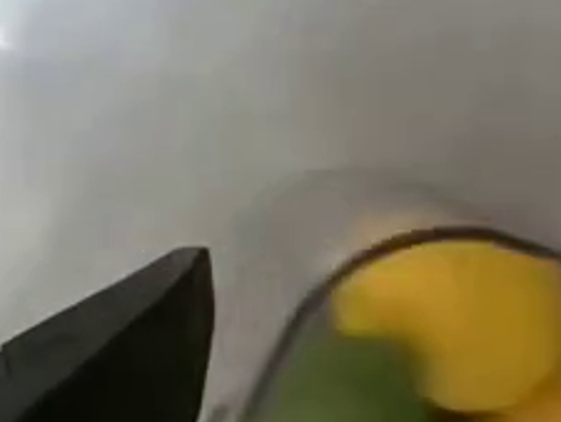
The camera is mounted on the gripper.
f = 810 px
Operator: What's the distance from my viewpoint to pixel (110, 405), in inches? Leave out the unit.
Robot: 3.2
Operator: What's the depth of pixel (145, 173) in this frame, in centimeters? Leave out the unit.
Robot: 24.1
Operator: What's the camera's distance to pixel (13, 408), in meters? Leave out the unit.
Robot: 0.069
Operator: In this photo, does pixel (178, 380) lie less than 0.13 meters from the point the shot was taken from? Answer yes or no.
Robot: yes
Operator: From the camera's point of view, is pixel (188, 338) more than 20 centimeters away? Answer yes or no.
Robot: no
